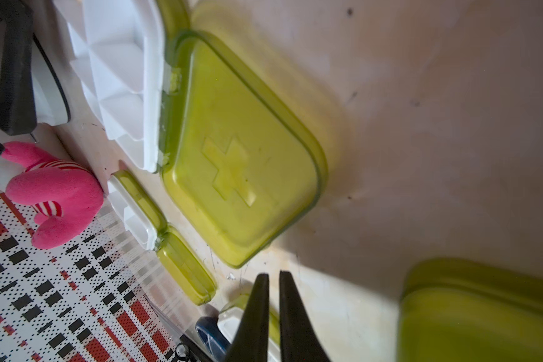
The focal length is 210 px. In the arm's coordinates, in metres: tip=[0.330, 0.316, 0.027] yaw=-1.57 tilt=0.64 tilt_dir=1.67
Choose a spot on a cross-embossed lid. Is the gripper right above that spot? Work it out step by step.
Cross-embossed lid: pixel (243, 155)
Going straight down, the gripper lands at: (292, 263)
Error right in the picture: about -0.024 m
Error up in the picture: about 0.052 m
Picture right, in the arm's axes = (cos(yaw), sin(yaw)) = (cos(-1.57), sin(-1.57)) = (0.001, -1.000)
Picture up, in the arm's axes = (-sin(yaw), cos(yaw)) = (1.000, 0.001)
Move = error right * picture right + error up * picture up = -0.024 * (0.001, -1.000) + 0.052 * (1.000, 0.001) = (0.052, 0.024) m
New position = tip + move = (0.330, 0.316) + (0.052, 0.024) = (0.382, 0.340) m
Distance to move = sqrt(0.052^2 + 0.024^2) = 0.057 m
Lined up (within 0.02 m)? 0.057 >= 0.02, so no
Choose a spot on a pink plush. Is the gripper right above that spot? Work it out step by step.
Pink plush: pixel (50, 194)
Going straight down, the gripper lands at: (292, 263)
Error right in the picture: about -0.300 m
Error up in the picture: about -0.057 m, ignoring height (the point only appears above the landing spot because of the viewpoint)
Picture right, in the arm's axes = (cos(yaw), sin(yaw)) = (cos(-1.57), sin(-1.57)) = (0.001, -1.000)
Picture up, in the arm's axes = (-sin(yaw), cos(yaw)) = (1.000, 0.001)
Move = error right * picture right + error up * picture up = -0.300 * (0.001, -1.000) + (-0.057) * (1.000, 0.001) = (-0.057, 0.300) m
New position = tip + move = (0.330, 0.316) + (-0.057, 0.300) = (0.273, 0.616) m
Distance to move = sqrt((-0.057)^2 + 0.300^2) = 0.305 m
Lined up (within 0.02 m)? 0.305 >= 0.02, so no
